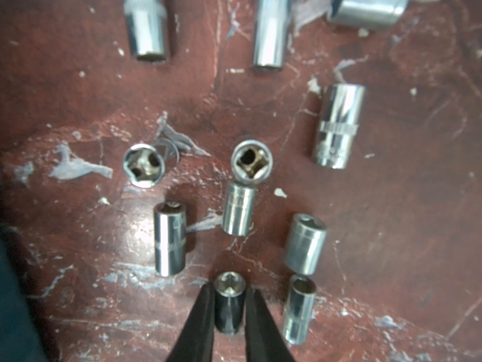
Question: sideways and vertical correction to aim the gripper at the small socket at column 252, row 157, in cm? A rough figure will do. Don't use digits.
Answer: One centimetre to the right and seven centimetres up.

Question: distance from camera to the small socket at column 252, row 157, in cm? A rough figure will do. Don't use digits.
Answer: Six centimetres.

